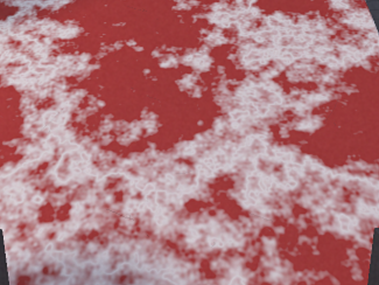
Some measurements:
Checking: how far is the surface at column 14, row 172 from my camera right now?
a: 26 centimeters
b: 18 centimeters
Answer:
a
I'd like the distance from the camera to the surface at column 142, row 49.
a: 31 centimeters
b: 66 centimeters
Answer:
a
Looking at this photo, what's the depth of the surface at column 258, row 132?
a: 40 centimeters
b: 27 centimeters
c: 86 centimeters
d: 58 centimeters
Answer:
b
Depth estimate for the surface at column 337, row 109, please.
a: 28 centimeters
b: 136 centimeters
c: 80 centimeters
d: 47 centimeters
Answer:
a
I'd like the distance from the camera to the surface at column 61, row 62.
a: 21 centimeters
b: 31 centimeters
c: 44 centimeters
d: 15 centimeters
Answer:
b
